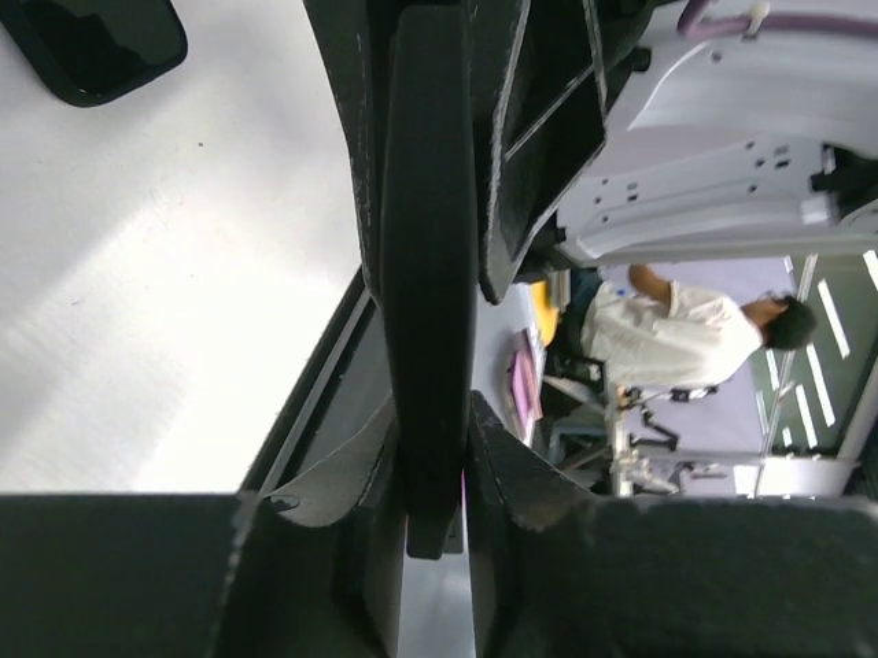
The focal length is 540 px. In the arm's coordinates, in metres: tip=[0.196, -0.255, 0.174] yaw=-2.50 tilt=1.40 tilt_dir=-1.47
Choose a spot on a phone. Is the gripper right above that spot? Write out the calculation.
Phone: at (92, 51)
Where the gripper would land: (39, 400)
Gap right in the image ≈ -0.002 m
Gap up in the image ≈ 0.136 m
Image right, in the arm's axes = (cos(yaw), sin(yaw)) = (cos(-2.50), sin(-2.50)) = (-0.801, -0.598)
Image up, in the arm's axes = (-sin(yaw), cos(yaw)) = (0.598, -0.801)
Move = gap right × image right + gap up × image up = -0.002 × (-0.801, -0.598) + 0.136 × (0.598, -0.801) = (0.083, -0.108) m
Goal = tip + move = (0.196, -0.255) + (0.083, -0.108) = (0.279, -0.363) m
Distance to move = √(0.083² + (-0.108)²) = 0.136 m
Lined up (within 0.02 m)? 0.136 ≥ 0.02, so no
